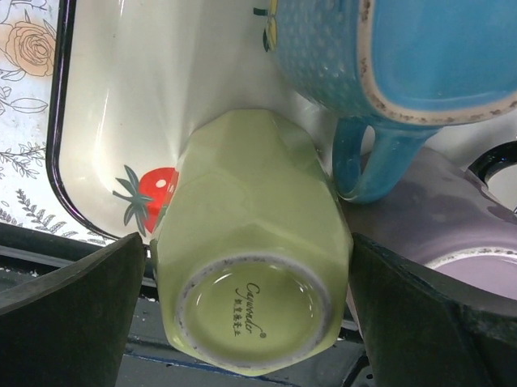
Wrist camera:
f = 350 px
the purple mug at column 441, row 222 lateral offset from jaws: right: 8 cm
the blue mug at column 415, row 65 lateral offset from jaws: right: 4 cm
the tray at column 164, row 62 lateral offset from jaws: left: 4 cm
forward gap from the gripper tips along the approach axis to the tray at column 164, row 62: 9 cm
